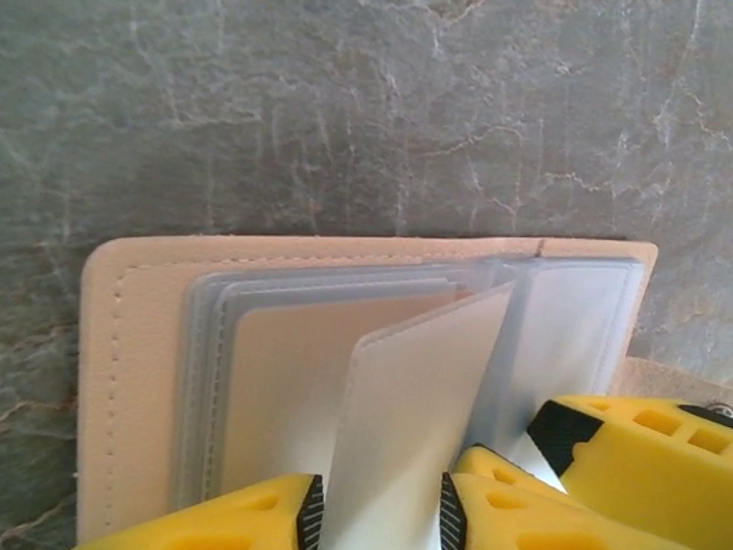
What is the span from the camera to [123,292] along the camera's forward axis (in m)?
0.07

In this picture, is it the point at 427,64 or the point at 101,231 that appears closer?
the point at 101,231

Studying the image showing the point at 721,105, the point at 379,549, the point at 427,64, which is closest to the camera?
the point at 427,64

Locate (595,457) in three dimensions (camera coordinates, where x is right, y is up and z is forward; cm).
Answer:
(6.0, -4.7, 14.0)

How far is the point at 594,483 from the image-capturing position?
0.14 m

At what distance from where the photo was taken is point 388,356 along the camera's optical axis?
0.326ft

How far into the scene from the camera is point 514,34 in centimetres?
10.8

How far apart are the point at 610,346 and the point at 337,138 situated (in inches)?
4.83

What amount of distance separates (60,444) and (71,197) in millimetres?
36

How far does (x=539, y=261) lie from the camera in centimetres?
13.1

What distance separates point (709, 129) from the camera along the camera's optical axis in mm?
176

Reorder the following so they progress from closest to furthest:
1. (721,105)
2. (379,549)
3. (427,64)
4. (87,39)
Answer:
(87,39)
(427,64)
(379,549)
(721,105)

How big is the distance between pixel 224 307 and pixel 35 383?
0.03m

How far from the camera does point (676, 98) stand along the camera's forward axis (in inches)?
6.14

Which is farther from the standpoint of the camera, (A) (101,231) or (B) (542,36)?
(B) (542,36)

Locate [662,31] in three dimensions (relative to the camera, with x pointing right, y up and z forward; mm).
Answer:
(76, 63, 141)

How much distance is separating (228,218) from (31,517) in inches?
2.04

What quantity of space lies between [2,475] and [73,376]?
0.053 ft

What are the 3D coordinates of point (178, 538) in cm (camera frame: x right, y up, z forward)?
(-2.4, -3.4, 6.9)

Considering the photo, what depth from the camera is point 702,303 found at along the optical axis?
0.22m

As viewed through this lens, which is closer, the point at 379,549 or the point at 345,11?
the point at 345,11

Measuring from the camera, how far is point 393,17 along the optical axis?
0.09m

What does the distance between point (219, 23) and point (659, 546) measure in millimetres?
86
